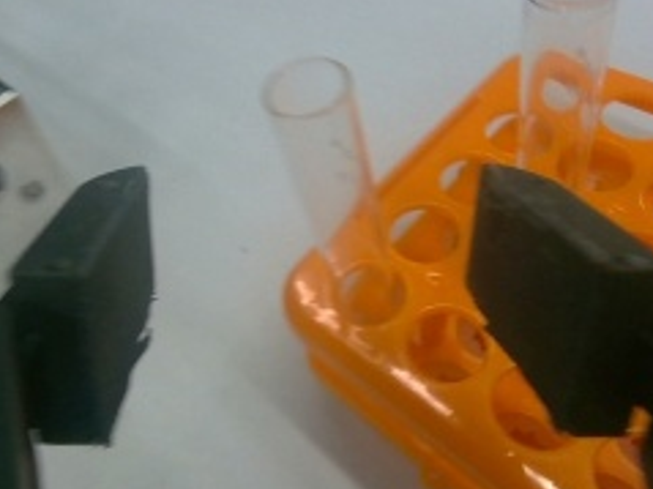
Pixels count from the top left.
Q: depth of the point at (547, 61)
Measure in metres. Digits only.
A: 0.112
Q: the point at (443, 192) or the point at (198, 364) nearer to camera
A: point at (443, 192)
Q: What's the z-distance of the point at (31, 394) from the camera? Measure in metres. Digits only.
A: 0.069
